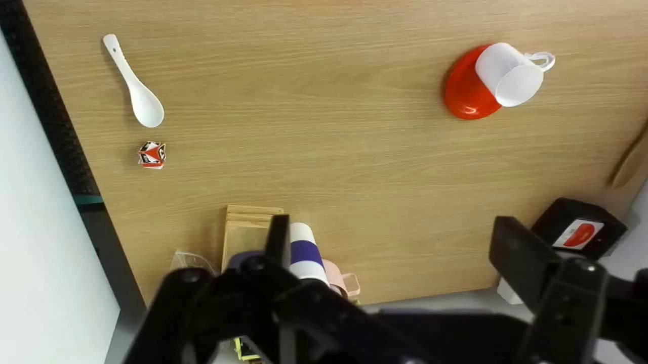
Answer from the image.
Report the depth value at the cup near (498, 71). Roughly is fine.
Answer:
Approximately 23 inches.
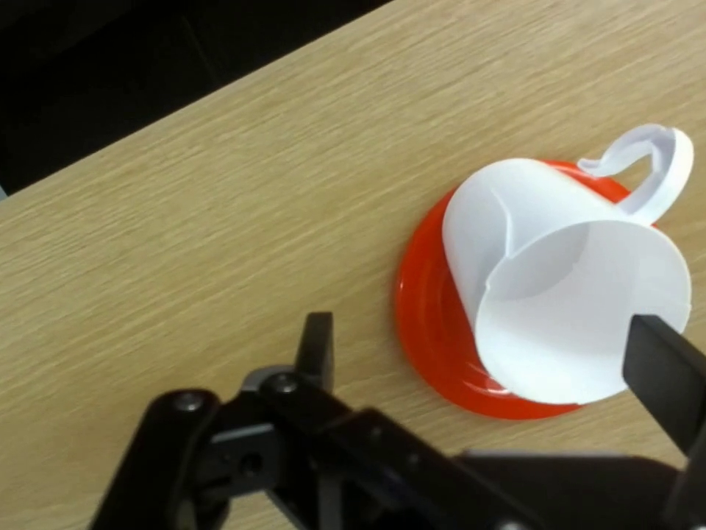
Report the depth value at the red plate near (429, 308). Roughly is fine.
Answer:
Approximately 11 inches.
